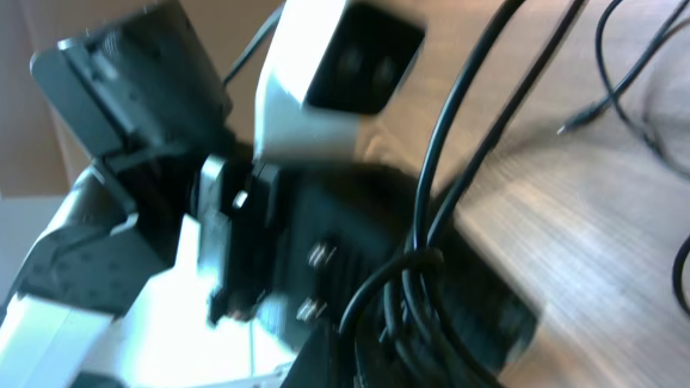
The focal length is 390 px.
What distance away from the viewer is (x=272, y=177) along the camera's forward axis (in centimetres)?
12.6

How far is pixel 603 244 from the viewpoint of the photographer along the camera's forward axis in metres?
0.263

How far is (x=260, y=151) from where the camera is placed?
0.479 ft

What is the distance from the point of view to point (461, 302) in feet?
0.375

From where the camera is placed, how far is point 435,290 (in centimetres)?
10.3

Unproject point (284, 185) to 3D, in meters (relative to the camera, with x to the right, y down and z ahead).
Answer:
(-0.020, -0.003, 0.126)

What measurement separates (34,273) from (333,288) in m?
0.179

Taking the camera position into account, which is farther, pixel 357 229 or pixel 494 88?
pixel 494 88

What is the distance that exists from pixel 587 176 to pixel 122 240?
0.298 meters

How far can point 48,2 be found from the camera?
0.643m

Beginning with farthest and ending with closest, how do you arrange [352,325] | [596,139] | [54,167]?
[54,167] → [596,139] → [352,325]

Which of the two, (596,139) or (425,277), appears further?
(596,139)

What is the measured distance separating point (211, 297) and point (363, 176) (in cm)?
7.0

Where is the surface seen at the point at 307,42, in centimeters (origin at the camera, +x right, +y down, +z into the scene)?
(-1.2, -4.8, 12.3)

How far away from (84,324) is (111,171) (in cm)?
10.6

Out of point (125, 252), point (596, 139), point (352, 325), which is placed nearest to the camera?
point (352, 325)

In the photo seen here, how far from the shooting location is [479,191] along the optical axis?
1.313 feet

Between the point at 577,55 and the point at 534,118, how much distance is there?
58mm

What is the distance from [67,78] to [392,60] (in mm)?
142

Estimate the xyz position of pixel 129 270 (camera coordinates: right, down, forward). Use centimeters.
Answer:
(-11.6, 4.1, 20.7)

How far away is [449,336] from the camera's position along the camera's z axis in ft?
0.327

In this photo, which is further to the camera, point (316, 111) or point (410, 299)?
point (316, 111)

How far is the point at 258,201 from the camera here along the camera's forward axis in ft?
0.428
